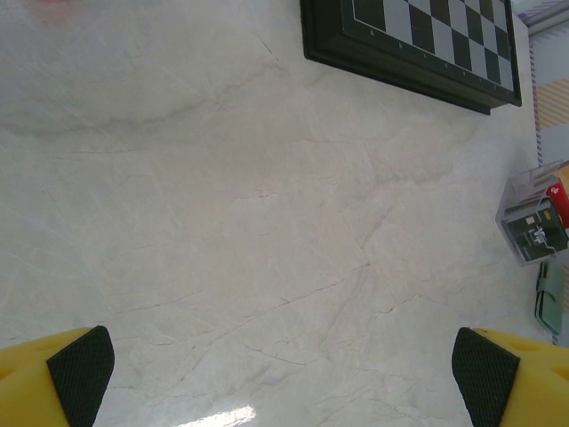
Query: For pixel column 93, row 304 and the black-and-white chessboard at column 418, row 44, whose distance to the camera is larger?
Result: The black-and-white chessboard at column 418, row 44
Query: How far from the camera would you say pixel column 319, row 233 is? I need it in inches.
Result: 11.1 in
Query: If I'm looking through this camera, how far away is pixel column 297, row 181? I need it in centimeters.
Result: 27.4 cm
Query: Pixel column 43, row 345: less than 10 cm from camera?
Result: Yes
